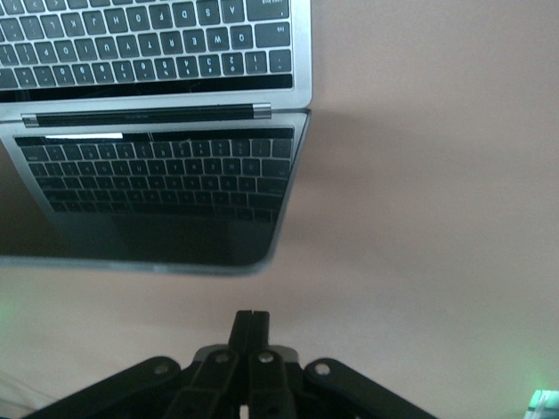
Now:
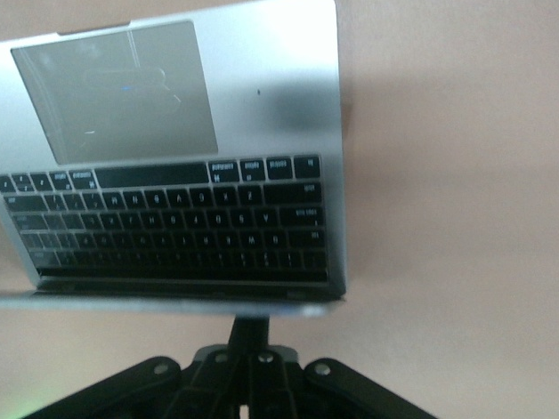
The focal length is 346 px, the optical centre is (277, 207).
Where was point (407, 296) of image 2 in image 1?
[370, 107]
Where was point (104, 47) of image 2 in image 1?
out of view
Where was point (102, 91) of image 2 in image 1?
out of view
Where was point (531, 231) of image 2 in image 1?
[490, 20]
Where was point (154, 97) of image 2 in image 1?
out of view
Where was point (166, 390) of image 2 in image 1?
on the gripper
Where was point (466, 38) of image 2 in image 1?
out of view
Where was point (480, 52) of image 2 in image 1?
out of view
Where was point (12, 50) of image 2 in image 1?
out of view
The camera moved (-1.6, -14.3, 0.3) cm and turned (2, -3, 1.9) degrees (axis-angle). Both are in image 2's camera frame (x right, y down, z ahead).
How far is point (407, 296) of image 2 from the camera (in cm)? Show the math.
Same point in image 1: (370, 107)
Lens distortion: small
Without the rotation = (370, 107) rotated by (-2, 3, -1.9) degrees = (386, 115)
Parallax in y = 115 - 296 = -181 px
Pixels from centre = 115 - 207 = -92 px
Depth = (focal length × move down - pixels from centre × move ahead) / parallax = (346 × (-14.3) - (-92) × 0.3) / (-181) = (-4947.8 - (-27.6)) / (-181) = -4920.2 / (-181) = 27.2 cm
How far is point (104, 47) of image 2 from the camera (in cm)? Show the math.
Same point in image 1: out of view, so can't triangulate
Estimated depth ≈ 22.2 cm
